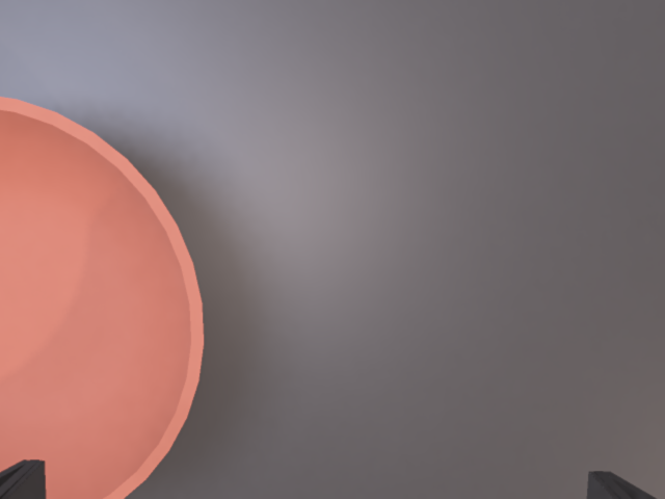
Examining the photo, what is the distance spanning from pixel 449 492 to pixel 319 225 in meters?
0.088

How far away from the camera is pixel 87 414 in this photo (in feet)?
0.556

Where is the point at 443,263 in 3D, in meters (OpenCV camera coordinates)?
(0.031, 0.004, 0.171)

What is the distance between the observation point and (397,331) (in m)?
0.174

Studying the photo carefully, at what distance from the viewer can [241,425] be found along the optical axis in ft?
0.580

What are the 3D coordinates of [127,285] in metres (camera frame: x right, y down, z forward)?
(-0.058, 0.010, 0.168)

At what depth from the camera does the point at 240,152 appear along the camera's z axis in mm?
168

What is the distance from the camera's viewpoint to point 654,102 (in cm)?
16.6

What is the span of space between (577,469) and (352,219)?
0.098 metres

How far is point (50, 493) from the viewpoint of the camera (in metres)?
0.157

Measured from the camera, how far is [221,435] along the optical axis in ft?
0.581

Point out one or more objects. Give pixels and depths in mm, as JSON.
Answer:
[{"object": "bowl", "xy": [23, 304], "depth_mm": 169}]

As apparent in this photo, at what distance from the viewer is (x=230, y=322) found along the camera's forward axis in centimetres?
17.3

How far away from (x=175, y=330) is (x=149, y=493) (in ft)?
0.191

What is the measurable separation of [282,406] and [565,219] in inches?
3.80
